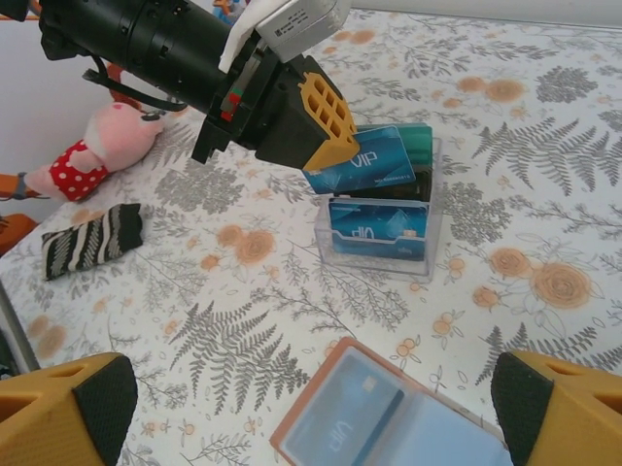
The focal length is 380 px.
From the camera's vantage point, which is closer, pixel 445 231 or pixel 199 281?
pixel 445 231

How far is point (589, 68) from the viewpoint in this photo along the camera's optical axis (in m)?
0.422

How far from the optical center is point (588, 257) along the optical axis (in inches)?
12.14

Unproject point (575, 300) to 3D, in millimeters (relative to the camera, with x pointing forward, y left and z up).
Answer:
(293, -204, -53)

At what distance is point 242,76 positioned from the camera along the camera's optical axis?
212 millimetres

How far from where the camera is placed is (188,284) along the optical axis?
0.429 m

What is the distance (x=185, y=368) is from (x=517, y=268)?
317 millimetres

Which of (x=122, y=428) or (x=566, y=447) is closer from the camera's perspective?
(x=566, y=447)

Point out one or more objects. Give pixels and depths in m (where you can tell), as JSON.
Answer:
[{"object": "clear hard-plastic box", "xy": [434, 218]}, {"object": "blue credit card", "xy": [364, 165], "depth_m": 0.285}]

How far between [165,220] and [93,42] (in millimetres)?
309

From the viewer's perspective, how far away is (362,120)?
0.493m

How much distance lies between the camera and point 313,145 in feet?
0.816

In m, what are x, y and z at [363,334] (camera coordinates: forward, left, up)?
(0.332, -0.045, -0.089)

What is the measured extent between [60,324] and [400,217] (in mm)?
418

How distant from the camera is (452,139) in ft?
1.398

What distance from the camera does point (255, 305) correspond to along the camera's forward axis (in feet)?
1.262

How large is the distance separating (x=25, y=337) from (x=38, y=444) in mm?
514
